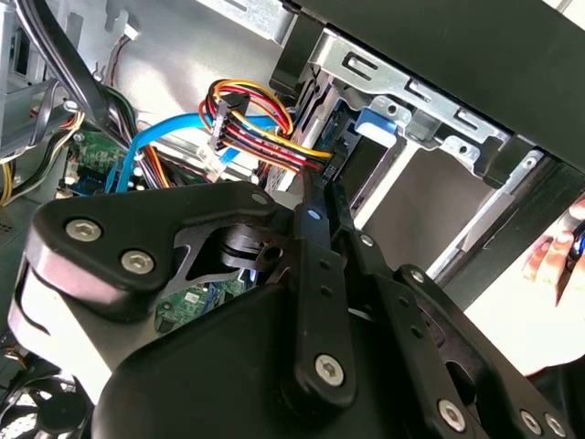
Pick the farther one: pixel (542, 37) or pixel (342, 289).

Pixel (542, 37)

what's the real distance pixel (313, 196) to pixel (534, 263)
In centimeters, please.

About 33.3cm

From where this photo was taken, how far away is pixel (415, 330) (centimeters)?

About 8.9cm

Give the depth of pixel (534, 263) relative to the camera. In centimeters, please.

About 36.7cm

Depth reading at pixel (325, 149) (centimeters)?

About 15.6cm

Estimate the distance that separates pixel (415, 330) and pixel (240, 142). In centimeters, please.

About 9.9cm

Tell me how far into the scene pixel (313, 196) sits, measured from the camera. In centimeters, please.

About 14.3cm

